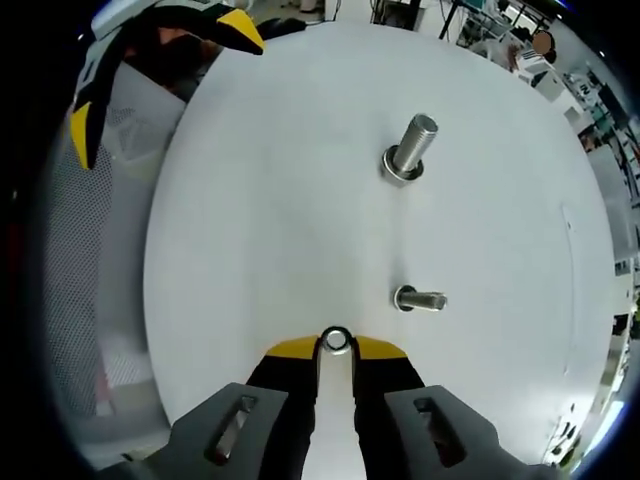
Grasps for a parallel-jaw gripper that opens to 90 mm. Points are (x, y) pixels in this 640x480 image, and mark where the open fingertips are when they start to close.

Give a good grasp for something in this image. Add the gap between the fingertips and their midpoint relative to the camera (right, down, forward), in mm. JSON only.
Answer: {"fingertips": [[386, 136], [434, 165]], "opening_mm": 41, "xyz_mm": [61, -69, 136]}

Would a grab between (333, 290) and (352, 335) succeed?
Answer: No

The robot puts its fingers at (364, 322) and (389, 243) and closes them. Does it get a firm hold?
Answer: No

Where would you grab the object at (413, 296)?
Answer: [[400, 333], [429, 266]]

